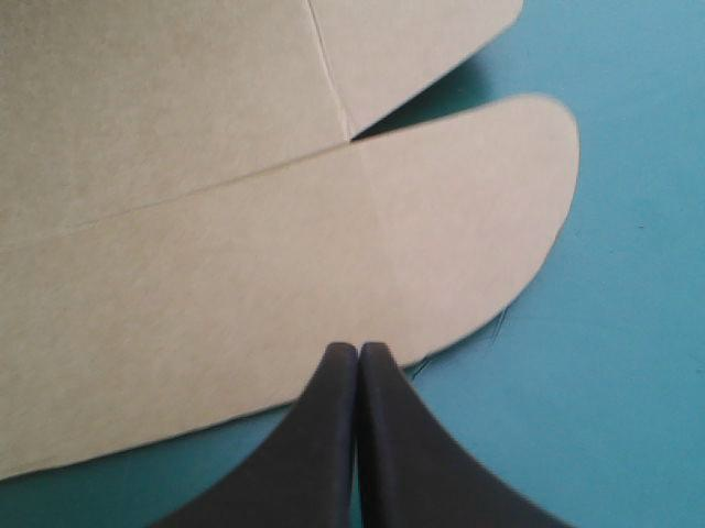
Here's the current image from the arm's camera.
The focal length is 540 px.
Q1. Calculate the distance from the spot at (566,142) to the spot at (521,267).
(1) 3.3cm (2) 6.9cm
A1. (2)

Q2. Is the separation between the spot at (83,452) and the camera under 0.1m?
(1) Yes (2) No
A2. (2)

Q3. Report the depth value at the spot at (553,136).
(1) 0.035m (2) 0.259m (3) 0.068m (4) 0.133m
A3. (2)

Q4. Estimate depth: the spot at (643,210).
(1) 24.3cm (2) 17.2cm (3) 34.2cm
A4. (1)

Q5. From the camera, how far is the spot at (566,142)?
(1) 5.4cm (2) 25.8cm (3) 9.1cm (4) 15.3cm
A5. (2)

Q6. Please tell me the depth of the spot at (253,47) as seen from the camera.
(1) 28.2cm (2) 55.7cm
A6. (1)

